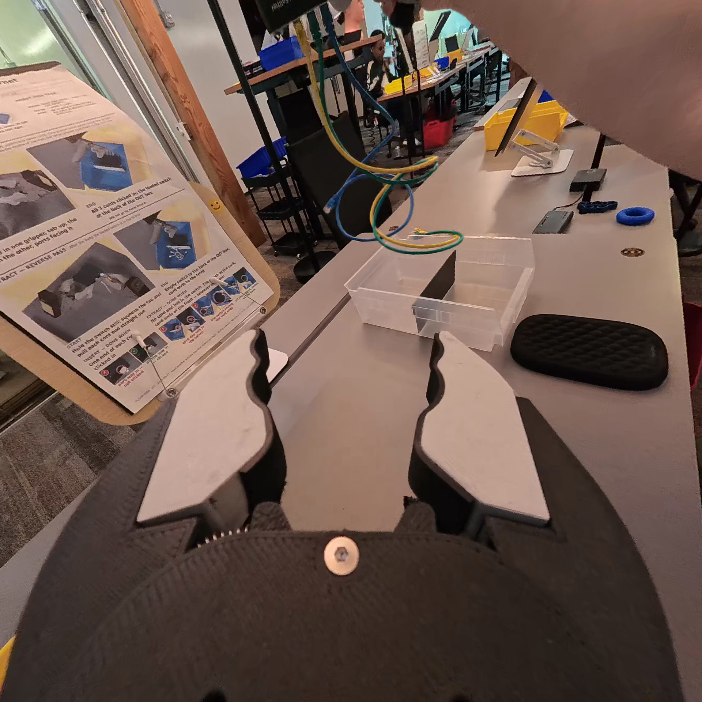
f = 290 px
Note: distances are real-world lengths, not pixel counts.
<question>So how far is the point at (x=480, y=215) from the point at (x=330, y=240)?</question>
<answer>213.2cm</answer>
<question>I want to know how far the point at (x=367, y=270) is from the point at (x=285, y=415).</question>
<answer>33.8cm</answer>
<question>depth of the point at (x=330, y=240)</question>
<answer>285.1cm</answer>
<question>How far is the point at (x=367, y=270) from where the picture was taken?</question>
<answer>62.2cm</answer>
